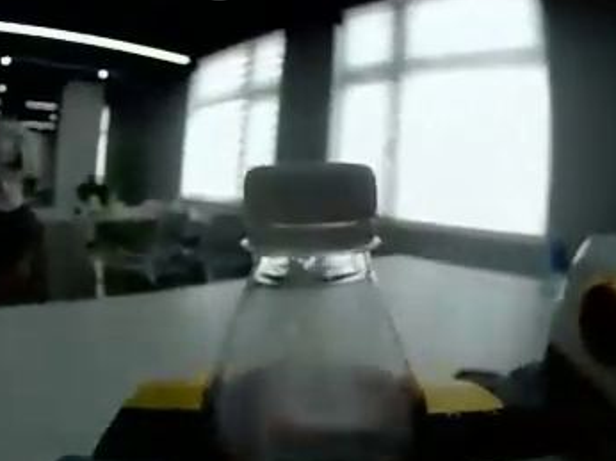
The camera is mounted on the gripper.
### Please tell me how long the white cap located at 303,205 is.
2.8 centimeters

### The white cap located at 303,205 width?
1.8 centimeters

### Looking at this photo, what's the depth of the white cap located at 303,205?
7.9 centimeters

